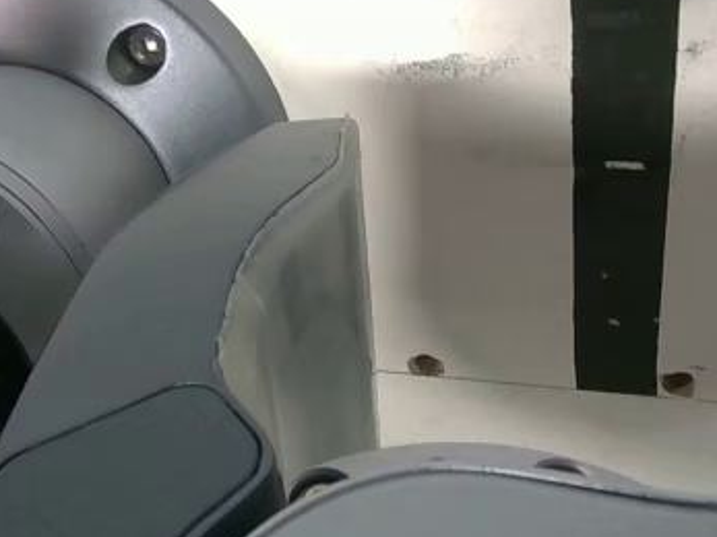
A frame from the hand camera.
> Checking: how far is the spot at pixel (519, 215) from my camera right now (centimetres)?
18.6 centimetres.
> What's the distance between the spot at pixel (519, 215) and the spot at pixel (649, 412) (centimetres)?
6.8 centimetres.
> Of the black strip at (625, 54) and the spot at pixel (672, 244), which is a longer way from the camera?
The spot at pixel (672, 244).
